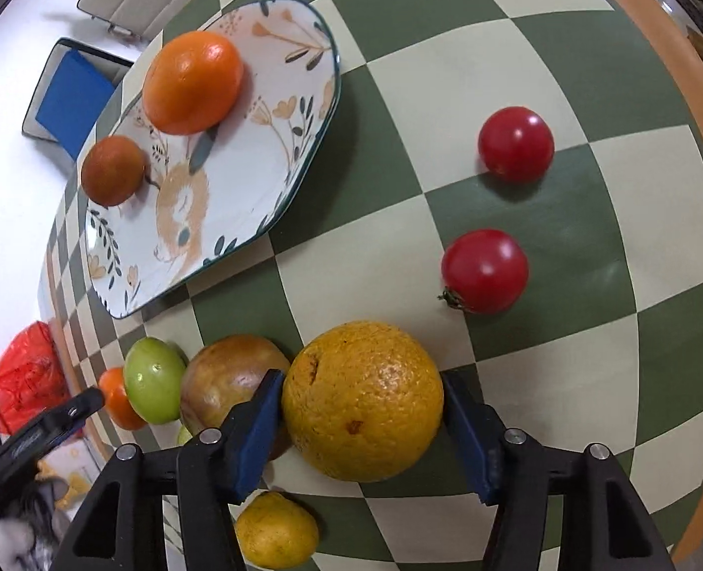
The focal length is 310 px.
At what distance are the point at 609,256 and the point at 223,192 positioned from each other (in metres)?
0.19

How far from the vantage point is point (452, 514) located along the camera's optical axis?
133 mm

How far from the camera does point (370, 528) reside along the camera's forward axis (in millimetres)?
156

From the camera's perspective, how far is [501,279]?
0.311ft

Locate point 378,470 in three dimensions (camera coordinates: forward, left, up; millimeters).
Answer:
(82, -8, -57)

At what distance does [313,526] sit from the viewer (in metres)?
0.15

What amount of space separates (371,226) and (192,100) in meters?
0.11

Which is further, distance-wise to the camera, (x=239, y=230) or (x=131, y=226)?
(x=131, y=226)

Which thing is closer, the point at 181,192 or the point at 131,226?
the point at 181,192

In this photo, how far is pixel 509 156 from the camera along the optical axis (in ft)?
0.30

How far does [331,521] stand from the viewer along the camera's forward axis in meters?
0.17

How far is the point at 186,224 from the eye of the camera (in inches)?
6.70

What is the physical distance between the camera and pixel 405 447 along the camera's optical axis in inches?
3.17

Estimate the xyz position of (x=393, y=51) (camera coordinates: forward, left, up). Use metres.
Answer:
(0.118, -0.020, 0.116)

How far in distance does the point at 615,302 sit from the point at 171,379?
25.1 centimetres

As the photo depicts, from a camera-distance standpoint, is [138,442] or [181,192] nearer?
[181,192]

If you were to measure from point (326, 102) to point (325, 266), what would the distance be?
7.4 centimetres

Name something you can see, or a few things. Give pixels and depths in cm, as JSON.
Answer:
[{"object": "desk", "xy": [586, 218], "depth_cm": 9.6}, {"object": "plate", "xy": [264, 168], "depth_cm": 14.1}, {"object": "big yellow orange", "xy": [362, 402], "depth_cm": 8.1}]
